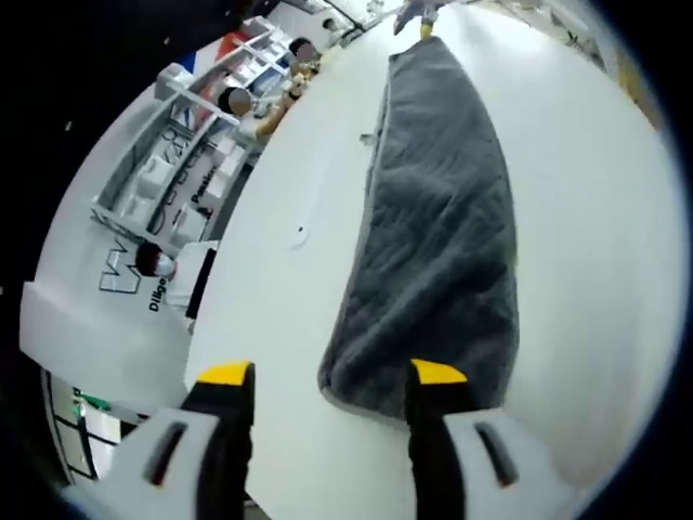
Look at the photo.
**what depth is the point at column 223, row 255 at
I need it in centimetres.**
75.6 cm.

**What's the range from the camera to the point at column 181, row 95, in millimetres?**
1588 mm.

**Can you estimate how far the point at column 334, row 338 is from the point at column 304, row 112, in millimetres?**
985 mm.

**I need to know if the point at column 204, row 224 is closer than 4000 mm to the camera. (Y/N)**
Y.

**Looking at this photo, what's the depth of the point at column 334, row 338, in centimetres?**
21.7 cm.

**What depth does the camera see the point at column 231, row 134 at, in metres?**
2.021 m.

